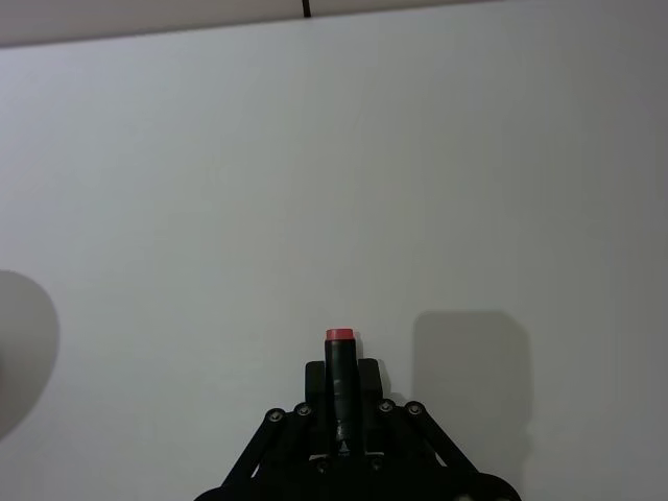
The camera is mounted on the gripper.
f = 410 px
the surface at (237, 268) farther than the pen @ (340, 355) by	3.7 cm
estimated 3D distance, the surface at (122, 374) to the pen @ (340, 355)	9.7 cm
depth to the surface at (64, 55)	23.8 cm
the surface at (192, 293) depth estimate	18.7 cm
